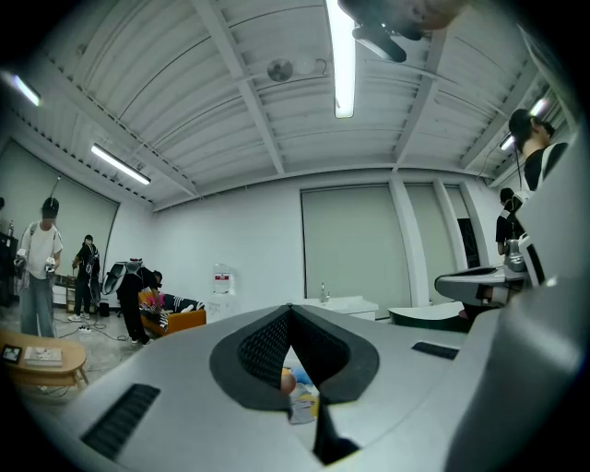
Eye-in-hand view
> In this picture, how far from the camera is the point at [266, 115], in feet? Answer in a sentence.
The depth of the point at [266, 115] is 4.3 feet.
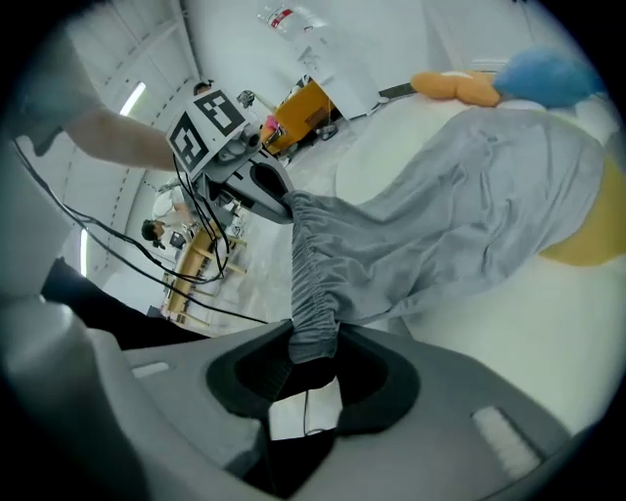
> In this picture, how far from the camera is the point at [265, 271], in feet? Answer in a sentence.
The depth of the point at [265, 271] is 2.9 feet.
